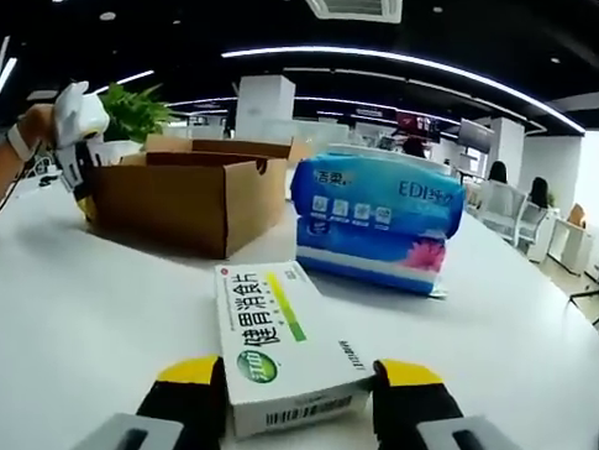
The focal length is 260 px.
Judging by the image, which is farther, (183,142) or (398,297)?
(183,142)

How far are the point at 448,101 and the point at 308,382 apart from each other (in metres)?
5.84

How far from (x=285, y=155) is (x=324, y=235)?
0.33 metres

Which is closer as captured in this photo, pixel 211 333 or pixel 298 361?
pixel 298 361

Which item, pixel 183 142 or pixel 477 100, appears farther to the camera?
pixel 477 100

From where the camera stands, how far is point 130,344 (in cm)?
12.4

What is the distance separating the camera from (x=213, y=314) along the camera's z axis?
0.17 m

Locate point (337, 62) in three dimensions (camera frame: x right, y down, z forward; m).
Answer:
(0.715, -2.970, 4.043)

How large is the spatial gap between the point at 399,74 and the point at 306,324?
5.22 m

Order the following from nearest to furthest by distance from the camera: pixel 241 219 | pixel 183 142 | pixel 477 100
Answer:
pixel 241 219, pixel 183 142, pixel 477 100

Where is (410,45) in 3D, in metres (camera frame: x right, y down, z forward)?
(1.616, -2.631, 2.853)

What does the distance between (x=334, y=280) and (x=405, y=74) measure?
509.7cm

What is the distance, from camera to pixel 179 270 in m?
0.22

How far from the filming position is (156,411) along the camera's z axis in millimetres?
57

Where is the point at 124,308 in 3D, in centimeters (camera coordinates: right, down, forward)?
(-13.1, 6.0, 15.5)

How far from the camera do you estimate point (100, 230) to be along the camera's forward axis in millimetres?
286

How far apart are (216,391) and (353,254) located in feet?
0.56

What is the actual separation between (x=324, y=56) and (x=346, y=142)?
372.6cm

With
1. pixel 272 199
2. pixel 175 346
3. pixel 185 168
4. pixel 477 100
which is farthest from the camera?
pixel 477 100

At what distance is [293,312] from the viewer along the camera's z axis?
0.12 meters

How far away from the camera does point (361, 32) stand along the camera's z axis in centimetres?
284.4

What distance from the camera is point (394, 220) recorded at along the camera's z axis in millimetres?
203

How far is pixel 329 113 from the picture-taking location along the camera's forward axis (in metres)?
5.26
